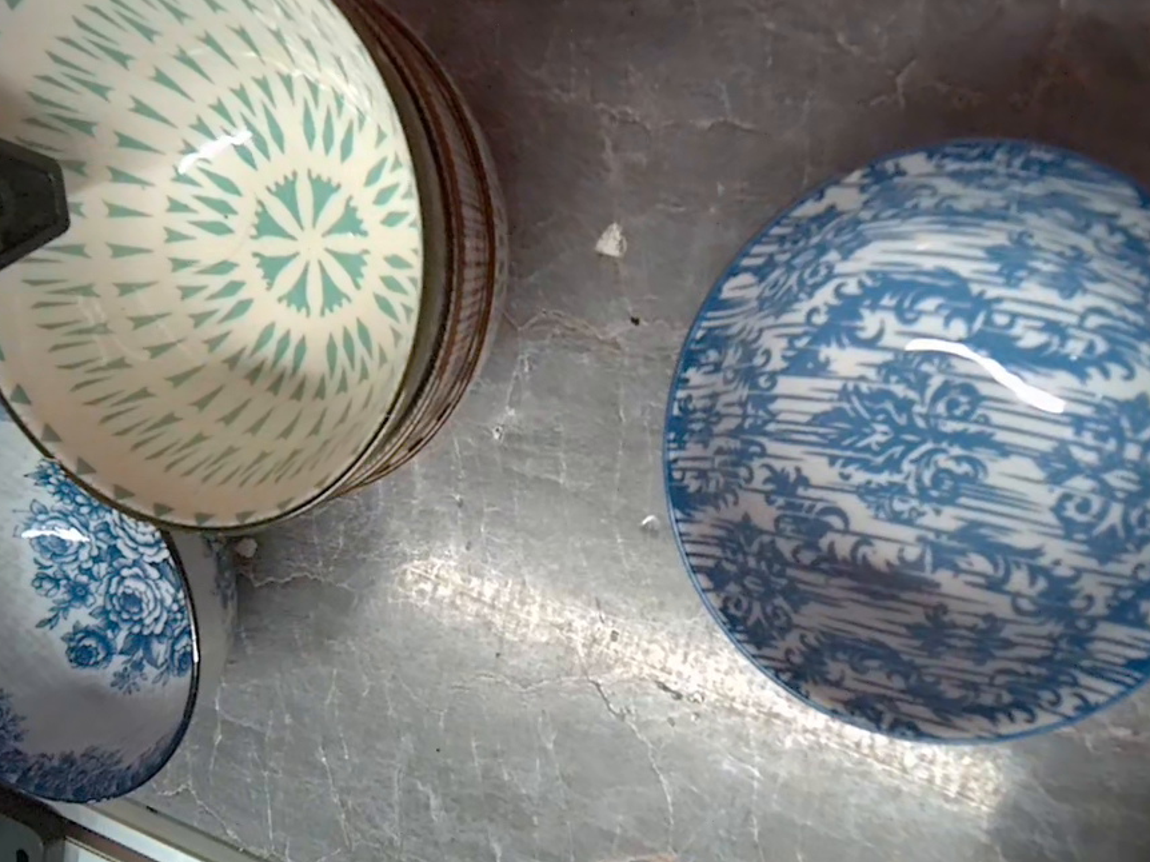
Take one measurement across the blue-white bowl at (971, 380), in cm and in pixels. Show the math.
True size ≈ 11.7 cm
Edges: (969, 142), (969, 739)
Size in pixels = 739 − 142 = 597 px
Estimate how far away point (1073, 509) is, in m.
0.22
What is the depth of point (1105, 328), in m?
0.20
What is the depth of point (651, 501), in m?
0.27
